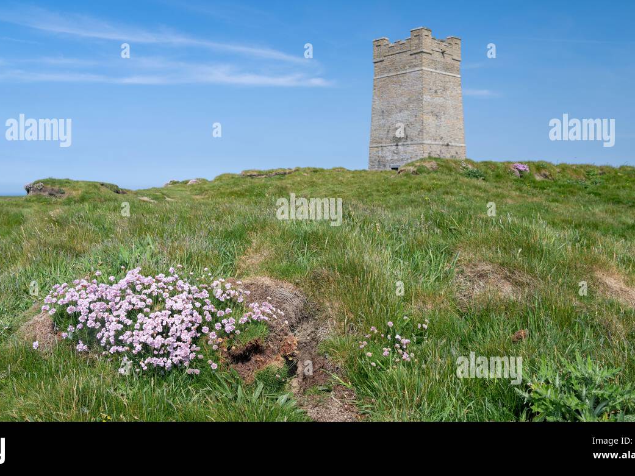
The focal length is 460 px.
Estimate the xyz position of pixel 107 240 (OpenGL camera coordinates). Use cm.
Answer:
(-307, -4, -661)

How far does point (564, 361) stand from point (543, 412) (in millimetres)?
543

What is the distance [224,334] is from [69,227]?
4784 millimetres

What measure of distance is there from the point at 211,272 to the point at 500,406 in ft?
11.5

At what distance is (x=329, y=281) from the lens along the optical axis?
211 inches

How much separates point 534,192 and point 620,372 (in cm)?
1986

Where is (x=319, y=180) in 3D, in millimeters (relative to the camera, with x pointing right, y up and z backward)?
(106, 3585, -28288)

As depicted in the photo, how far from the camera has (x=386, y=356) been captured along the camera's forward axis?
4.34 m

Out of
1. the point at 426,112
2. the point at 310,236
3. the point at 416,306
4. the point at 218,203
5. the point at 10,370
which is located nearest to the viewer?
the point at 10,370

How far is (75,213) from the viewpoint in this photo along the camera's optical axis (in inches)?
362

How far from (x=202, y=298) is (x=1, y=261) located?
4054mm

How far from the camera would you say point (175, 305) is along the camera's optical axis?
14.7ft

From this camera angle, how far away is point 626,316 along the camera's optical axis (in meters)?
5.36

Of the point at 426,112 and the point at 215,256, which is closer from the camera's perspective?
the point at 215,256

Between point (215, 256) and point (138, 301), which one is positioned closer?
point (138, 301)

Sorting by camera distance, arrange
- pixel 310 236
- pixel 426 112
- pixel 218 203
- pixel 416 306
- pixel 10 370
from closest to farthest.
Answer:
pixel 10 370
pixel 416 306
pixel 310 236
pixel 218 203
pixel 426 112

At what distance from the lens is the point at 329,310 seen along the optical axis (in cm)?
500

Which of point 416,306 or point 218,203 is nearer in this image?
point 416,306

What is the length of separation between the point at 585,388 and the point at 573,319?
1.97 metres

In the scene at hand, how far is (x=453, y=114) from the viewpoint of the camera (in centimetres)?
3941

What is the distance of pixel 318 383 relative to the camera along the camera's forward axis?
4270 mm

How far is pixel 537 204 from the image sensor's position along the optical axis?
16.5 m

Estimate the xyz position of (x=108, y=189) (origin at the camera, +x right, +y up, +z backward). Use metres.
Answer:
(-12.08, 2.82, -26.24)
